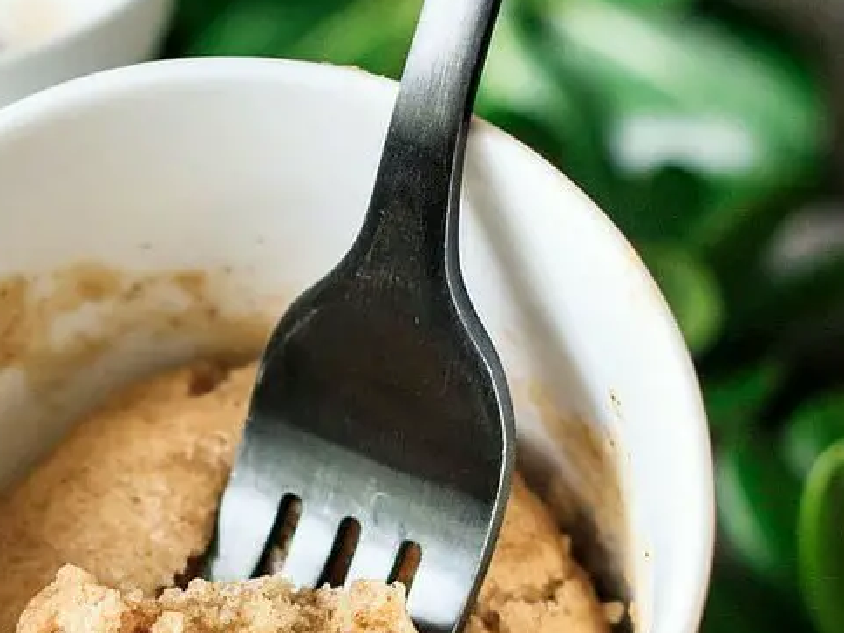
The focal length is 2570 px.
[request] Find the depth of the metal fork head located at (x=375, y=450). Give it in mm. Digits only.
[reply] 234
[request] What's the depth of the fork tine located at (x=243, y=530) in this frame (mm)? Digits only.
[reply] 241
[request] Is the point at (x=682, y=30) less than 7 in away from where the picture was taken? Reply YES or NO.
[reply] NO
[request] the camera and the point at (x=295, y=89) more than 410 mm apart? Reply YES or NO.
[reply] NO
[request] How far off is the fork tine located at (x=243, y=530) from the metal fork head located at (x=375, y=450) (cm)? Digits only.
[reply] 1.6
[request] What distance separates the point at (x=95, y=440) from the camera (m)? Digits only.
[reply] 0.254
